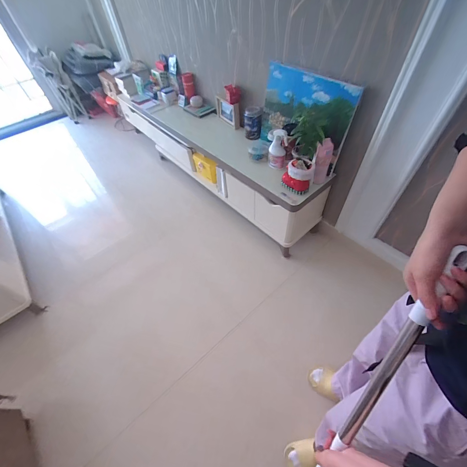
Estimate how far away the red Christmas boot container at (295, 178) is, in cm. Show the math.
Endpoints: (306, 159), (292, 192)
Physical span ≈ 16.0 cm
Span in pixels = √((306 − 292)² + (192 − 159)²) = 36 px
Focal length ≈ 240 px
Distance from the camera = focal length × physical span / span in pixels = 240 × 16.0 / 36 = 106.7 cm
